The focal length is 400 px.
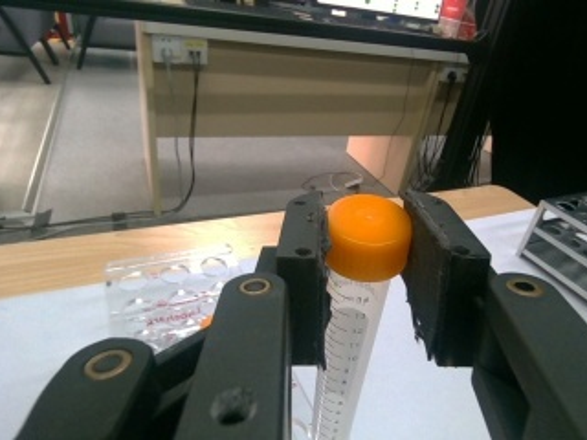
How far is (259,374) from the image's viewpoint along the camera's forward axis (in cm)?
5.1

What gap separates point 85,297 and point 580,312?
1.461 feet

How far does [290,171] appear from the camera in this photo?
2.11 meters

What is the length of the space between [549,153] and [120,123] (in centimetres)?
218.3

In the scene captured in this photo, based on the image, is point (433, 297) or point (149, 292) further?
point (149, 292)

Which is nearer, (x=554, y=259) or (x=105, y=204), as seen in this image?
(x=554, y=259)

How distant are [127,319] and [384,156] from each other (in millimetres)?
1960

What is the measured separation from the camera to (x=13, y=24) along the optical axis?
2.65 metres

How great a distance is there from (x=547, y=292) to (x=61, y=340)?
30.7 cm

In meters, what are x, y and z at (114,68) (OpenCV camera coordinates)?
(-1.456, -1.240, 3.358)

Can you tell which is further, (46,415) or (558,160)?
(558,160)

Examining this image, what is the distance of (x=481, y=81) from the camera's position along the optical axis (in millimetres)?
1322

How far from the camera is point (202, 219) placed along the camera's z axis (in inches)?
64.66

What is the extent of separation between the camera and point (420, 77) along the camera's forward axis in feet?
5.38

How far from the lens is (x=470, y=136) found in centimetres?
143.5

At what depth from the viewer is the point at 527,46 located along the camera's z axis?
1.22 metres

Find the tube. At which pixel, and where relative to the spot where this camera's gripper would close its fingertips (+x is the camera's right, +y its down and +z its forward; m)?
(351, 321), offset (-0.003, 0.025, -0.006)

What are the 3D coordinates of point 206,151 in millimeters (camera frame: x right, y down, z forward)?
(-467, -373, 2197)
